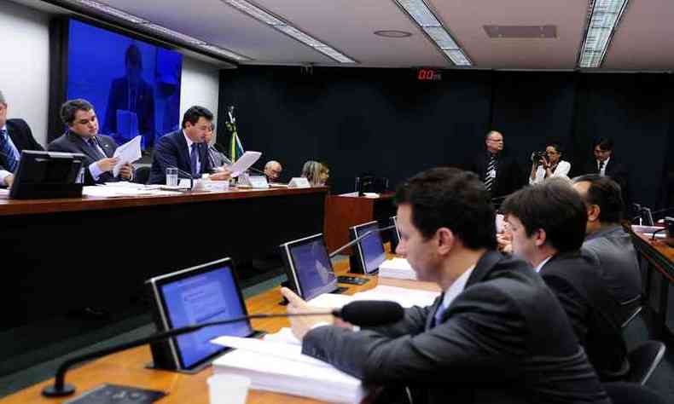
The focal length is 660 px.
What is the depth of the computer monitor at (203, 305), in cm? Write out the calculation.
Edges: (152, 359), (254, 332)
Physical size across the line of sight: about 26.1 cm
Apparent size = sqrt((254 - 152)^2 + (359 - 332)^2) = 106 px
Distance = focal length * physical size / apparent size = 660 * 26.1 / 106 = 162.5 cm
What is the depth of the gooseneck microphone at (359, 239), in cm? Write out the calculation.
Edges: (329, 256), (393, 225)
Physical size across the line of sight: about 32.1 cm
Apparent size = sqrt((393 - 329)^2 + (256 - 225)^2) = 71 px
Distance = focal length * physical size / apparent size = 660 * 32.1 / 71 = 298.4 cm
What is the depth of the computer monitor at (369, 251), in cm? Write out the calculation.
Edges: (369, 221), (368, 274)
Physical size across the line of sight: about 26.3 cm
Apparent size = sqrt((369 - 368)^2 + (274 - 221)^2) = 53 px
Distance = focal length * physical size / apparent size = 660 * 26.3 / 53 = 327.5 cm
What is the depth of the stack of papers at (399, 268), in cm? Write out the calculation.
Edges: (378, 270), (415, 274)
Physical size across the line of sight: about 17.1 cm
Apparent size = sqrt((415 - 378)^2 + (274 - 270)^2) = 37 px
Distance = focal length * physical size / apparent size = 660 * 17.1 / 37 = 305.0 cm
